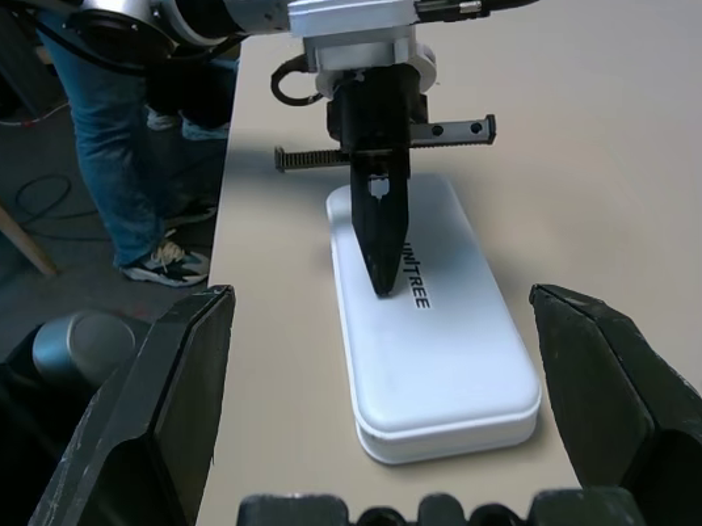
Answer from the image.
[request] For this image, determine the depth of pixel (398, 360).
(a) 0.707 meters
(b) 1.182 meters
(c) 0.254 meters
(d) 0.424 meters
[reply] (c) 0.254 meters
[request] quick check: pixel (341, 269) or pixel (525, 160) closer to cam?
(a) pixel (341, 269)
(b) pixel (525, 160)
[reply] (a) pixel (341, 269)
[request] How far from the camera would you say pixel (71, 497) is?
(a) 0.167 meters
(b) 0.064 meters
(c) 0.103 meters
[reply] (b) 0.064 meters
[request] I'd like the distance from the camera to pixel (196, 207).
(a) 1.429 meters
(b) 2.890 meters
(c) 5.842 meters
[reply] (a) 1.429 meters
[request] What is the distance between the camera and pixel (66, 518)?
(a) 0.148 meters
(b) 0.039 meters
(c) 0.061 meters
(d) 0.095 meters
[reply] (c) 0.061 meters
